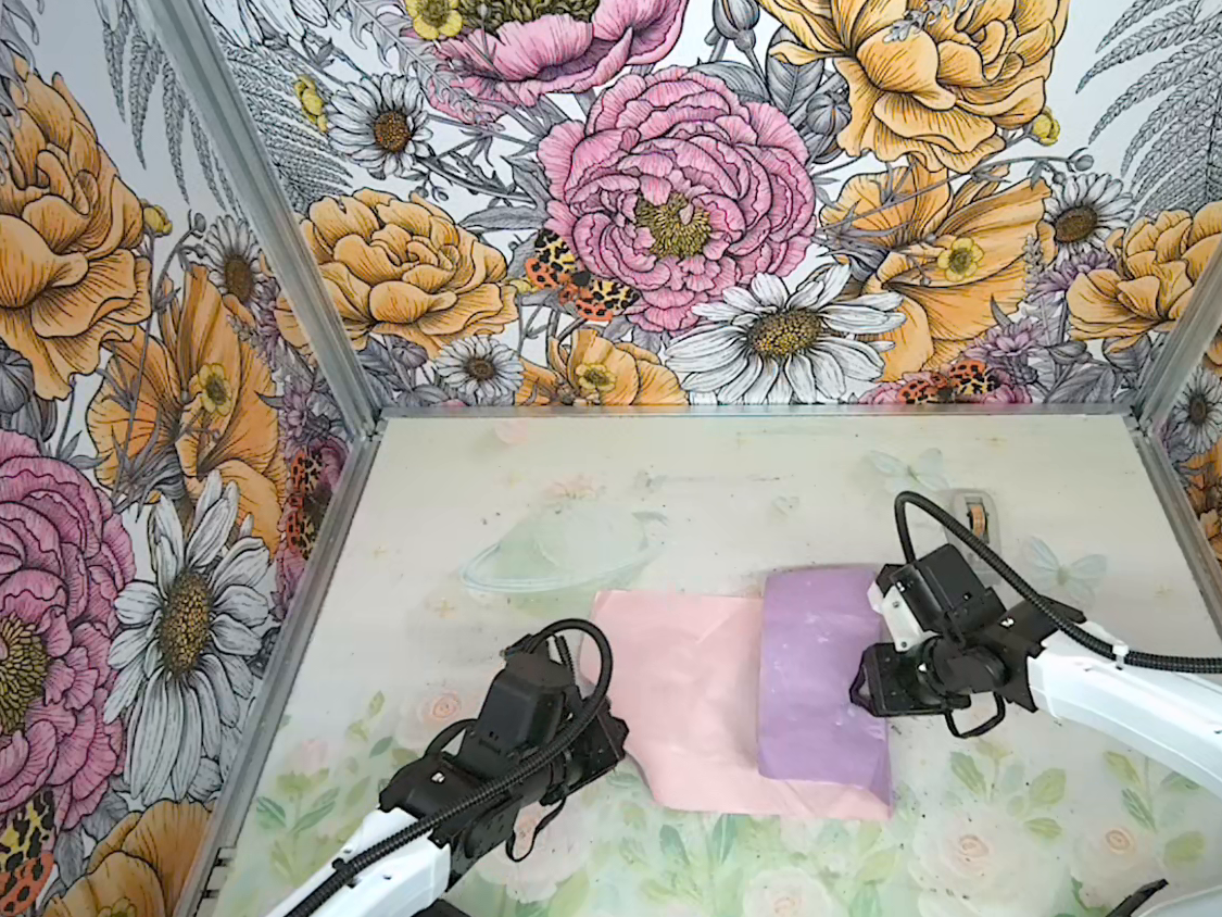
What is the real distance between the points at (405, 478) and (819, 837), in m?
0.738
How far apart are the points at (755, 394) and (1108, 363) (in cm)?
53.1
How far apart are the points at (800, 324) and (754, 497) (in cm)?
25.5
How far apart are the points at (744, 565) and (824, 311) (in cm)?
37.5
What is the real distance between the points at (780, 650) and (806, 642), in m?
0.030
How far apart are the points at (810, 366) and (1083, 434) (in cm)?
42.3
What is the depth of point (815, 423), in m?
1.278
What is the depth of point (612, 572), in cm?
107.0
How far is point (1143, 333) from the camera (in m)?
1.192
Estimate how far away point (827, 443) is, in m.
1.232
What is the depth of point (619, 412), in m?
1.283
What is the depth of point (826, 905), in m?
0.806
